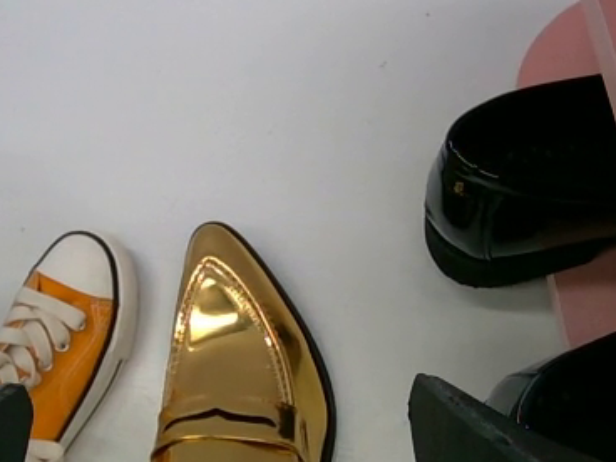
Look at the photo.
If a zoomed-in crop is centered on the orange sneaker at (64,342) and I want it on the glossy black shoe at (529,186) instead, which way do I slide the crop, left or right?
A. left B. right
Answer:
B
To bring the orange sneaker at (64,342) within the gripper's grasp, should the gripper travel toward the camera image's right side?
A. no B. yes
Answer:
A
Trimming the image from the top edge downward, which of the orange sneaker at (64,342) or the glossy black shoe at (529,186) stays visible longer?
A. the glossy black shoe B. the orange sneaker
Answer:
B
